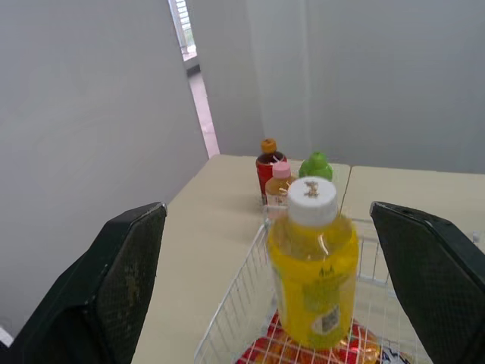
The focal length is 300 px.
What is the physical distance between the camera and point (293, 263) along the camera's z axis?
180mm

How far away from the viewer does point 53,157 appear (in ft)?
1.85

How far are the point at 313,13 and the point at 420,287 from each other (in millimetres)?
1048

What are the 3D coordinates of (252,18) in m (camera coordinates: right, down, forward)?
(0.024, -0.433, 0.779)

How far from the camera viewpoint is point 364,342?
0.28m

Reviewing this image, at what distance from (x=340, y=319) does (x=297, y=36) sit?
0.97 m

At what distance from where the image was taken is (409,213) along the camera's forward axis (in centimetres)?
8.4

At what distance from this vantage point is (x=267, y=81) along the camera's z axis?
896mm

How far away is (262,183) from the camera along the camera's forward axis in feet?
1.92

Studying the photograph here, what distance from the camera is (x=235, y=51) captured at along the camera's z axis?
2.730 ft

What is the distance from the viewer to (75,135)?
1.952ft

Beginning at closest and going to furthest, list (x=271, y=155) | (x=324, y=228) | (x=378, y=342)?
1. (x=324, y=228)
2. (x=378, y=342)
3. (x=271, y=155)

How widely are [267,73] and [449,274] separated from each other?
34.99 inches

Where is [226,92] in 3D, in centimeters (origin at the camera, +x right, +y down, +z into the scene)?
(-5.4, -27.8, 91.2)

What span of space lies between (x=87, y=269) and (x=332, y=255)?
14.1 cm

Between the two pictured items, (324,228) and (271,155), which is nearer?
(324,228)

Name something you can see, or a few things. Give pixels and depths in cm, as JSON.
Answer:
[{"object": "bottle", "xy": [312, 281], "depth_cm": 17.8}]

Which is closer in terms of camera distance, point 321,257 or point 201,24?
point 321,257
